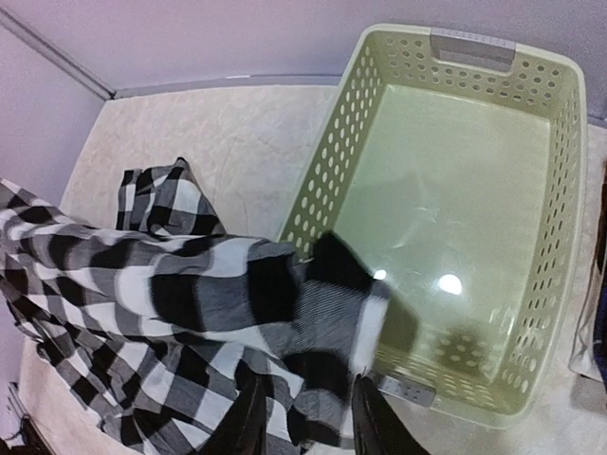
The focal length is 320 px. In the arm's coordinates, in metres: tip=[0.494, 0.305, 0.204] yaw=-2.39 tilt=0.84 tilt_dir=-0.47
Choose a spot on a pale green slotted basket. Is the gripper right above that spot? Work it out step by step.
Pale green slotted basket: pixel (531, 104)
Spot straight below the gripper: (381, 356)
Gap right in the picture ≈ 0.182 m
Gap up in the picture ≈ 0.215 m
Picture right, in the arm's axes = (cos(yaw), sin(yaw)) = (cos(-2.39), sin(-2.39)) = (-0.731, -0.683)
Picture up, in the arm's axes = (-sin(yaw), cos(yaw)) = (0.683, -0.731)
Move = gap right × picture right + gap up × picture up = 0.182 × (-0.731, -0.683) + 0.215 × (0.683, -0.731) = (0.014, -0.281) m
New position = tip + move = (0.494, 0.305) + (0.014, -0.281) = (0.508, 0.024) m
Length of the move = √(0.014² + (-0.281)²) = 0.281 m
Lined up (within 0.02 m)? 0.281 ≥ 0.02, so no
